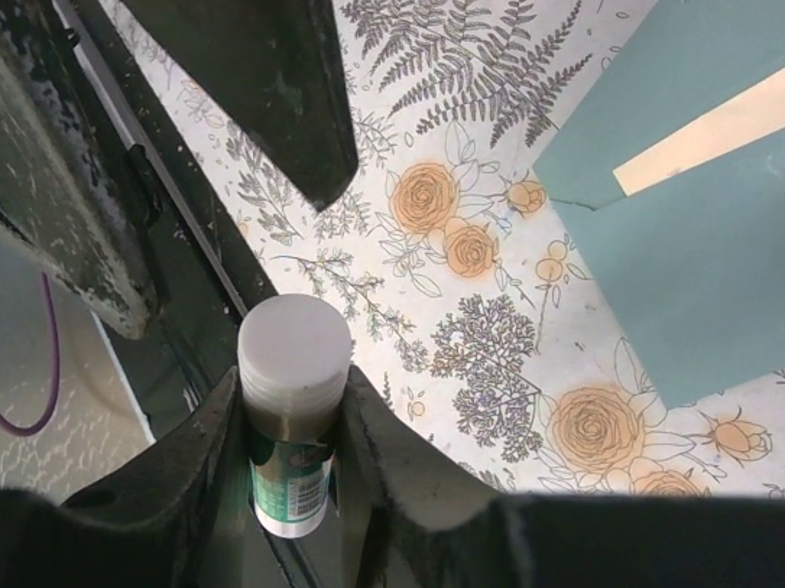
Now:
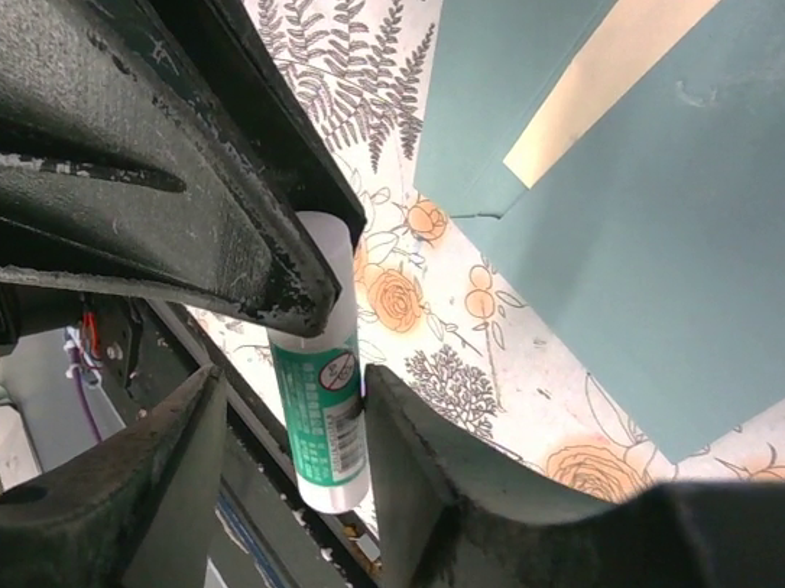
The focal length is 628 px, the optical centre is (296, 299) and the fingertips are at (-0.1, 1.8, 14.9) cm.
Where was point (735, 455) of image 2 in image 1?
[712, 410]
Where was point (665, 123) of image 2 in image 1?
[749, 180]
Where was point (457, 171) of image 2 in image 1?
[571, 167]
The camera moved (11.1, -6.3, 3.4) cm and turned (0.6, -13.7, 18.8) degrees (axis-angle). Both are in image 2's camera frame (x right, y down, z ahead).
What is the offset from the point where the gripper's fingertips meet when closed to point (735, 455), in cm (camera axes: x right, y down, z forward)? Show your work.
In image 1: (712, 410)
Lens distortion: small
With the camera's turn undone = (712, 410) rotated by (-0.6, 13.7, -18.8) degrees = (993, 242)
Disparity in x = 993 - 735 = 258 px
Pixels from centre = 993 - 296 = 697 px
Depth = (focal length * move right - pixels from centre * move ahead) / disparity = (628 * 11.1 - 697 * 3.4) / 258 = (6970.8 - 2369.8) / 258 = 4601 / 258 = 17.8 cm
Right of the camera: about 12.6 cm
Down from the camera: about 4.5 cm
From the fingertips = (right, down, depth) - fingertips = (12.6, 4.5, 17.8) - (-0.1, 1.8, 14.9) = (12.7, 2.7, 2.9) cm
Between the fingers? no
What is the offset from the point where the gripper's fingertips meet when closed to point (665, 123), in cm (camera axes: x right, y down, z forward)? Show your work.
In image 1: (749, 180)
Lens distortion: small
With the camera's turn undone = (749, 180) rotated by (-0.6, 13.7, -18.8) degrees = (941, -40)
Disparity in x = 941 - 665 = 276 px
Pixels from centre = 941 - 296 = 645 px
Depth = (focal length * move right - pixels from centre * move ahead) / disparity = (628 * 11.1 - 645 * 3.4) / 276 = (6970.8 - 2193) / 276 = 4777.8 / 276 = 17.3 cm
Right of the camera = (x - centre x) * depth / focal length = (665 - 296) * 17.3 / 628 = 10.2 cm
Down from the camera = (y - centre y) * depth / focal length = (123 - 299) * 17.3 / 628 = -4.8 cm
From the fingertips = (right, down, depth) - fingertips = (10.2, -4.8, 17.3) - (-0.1, 1.8, 14.9) = (10.3, -6.6, 2.4) cm
Between the fingers? no
